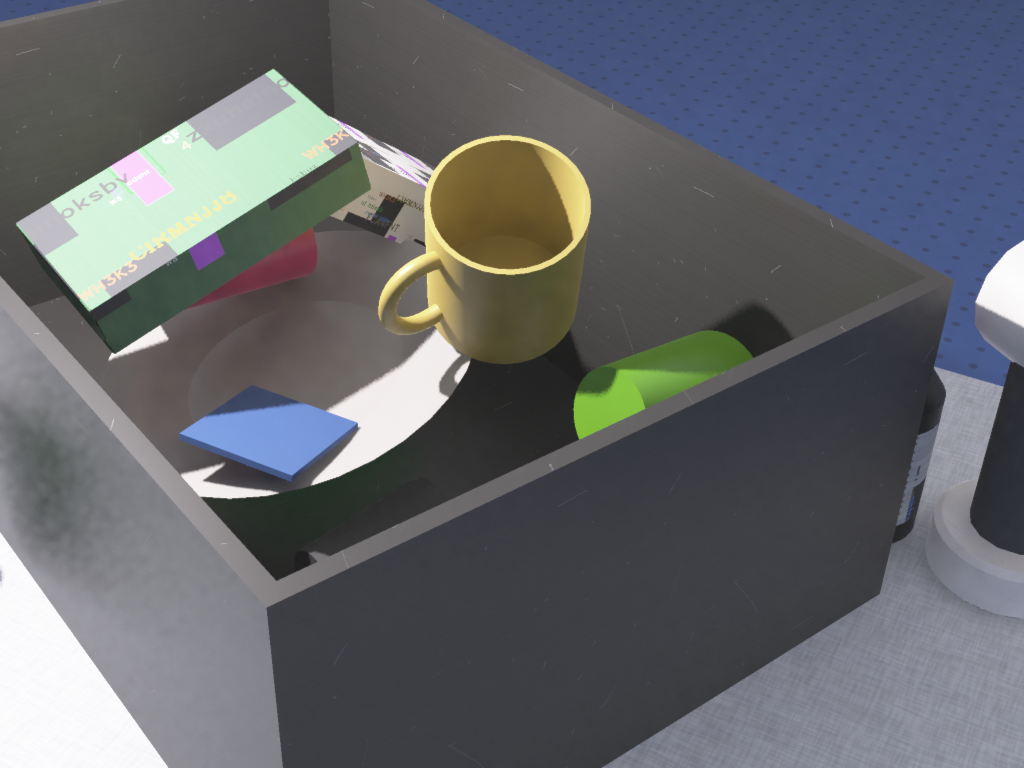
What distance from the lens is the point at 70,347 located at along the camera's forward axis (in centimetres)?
104.6

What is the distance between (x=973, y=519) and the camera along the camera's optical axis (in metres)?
0.86

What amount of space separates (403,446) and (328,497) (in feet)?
0.23

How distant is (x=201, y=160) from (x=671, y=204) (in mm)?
281

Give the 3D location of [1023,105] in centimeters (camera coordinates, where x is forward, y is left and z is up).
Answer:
(290.3, -103.4, 56.3)

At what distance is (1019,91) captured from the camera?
2.96m

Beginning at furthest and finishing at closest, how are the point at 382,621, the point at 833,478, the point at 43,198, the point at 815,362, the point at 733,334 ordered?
the point at 43,198 > the point at 733,334 > the point at 833,478 > the point at 815,362 > the point at 382,621

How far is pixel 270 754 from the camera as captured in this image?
58.9 cm

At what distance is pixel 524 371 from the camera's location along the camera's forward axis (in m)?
1.04

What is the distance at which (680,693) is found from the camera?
0.76 m

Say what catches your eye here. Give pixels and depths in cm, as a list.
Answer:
- mug (498, 228): 84.9 cm
- tile (269, 432): 79.3 cm

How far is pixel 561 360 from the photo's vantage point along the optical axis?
1.03m

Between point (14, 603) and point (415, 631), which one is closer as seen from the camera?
point (415, 631)

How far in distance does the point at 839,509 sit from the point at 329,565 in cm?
33.5

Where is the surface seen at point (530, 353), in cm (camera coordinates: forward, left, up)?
(81.7, -1.1, 1.7)

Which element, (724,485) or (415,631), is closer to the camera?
(415,631)

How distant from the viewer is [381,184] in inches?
34.36

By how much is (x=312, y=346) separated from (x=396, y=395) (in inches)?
3.18
